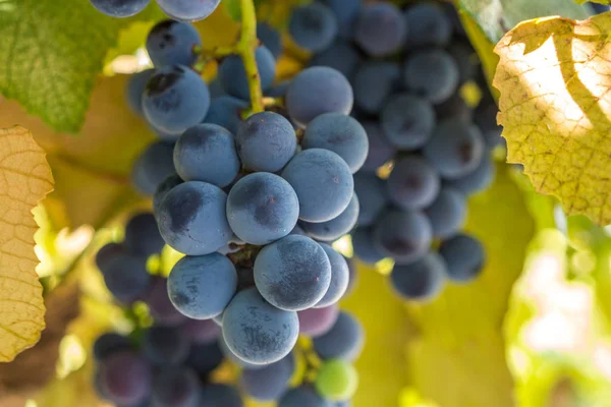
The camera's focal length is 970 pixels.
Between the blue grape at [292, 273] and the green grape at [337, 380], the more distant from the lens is the green grape.
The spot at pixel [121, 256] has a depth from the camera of 30.1 cm.
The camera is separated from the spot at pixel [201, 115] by 23.0 cm.
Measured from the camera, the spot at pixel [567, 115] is 22.0 cm away.
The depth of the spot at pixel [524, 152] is 22.3 cm.
